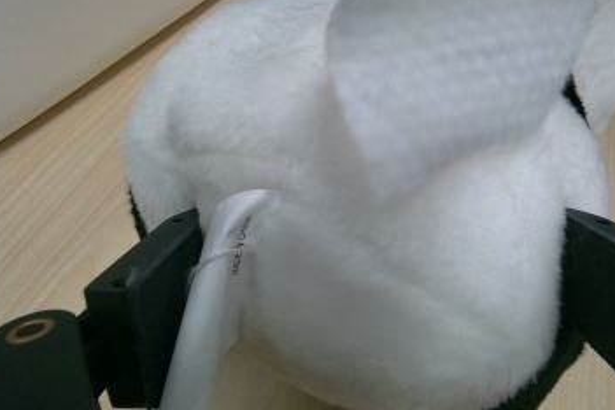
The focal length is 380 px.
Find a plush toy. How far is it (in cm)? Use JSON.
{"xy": [372, 207], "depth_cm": 6.7}
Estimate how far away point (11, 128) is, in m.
0.196
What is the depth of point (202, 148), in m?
0.078
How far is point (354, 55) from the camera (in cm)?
6.6
